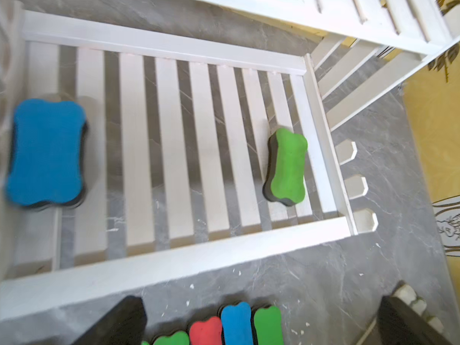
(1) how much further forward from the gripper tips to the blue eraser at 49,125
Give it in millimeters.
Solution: Approx. 106 mm
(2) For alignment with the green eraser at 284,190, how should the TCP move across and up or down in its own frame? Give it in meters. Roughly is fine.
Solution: Right 0.03 m and down 0.04 m
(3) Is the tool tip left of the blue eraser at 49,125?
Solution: No
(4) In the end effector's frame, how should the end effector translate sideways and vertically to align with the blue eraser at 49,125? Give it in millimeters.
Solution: Left 143 mm and up 33 mm
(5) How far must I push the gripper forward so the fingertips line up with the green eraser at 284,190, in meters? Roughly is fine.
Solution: Approx. 0.14 m
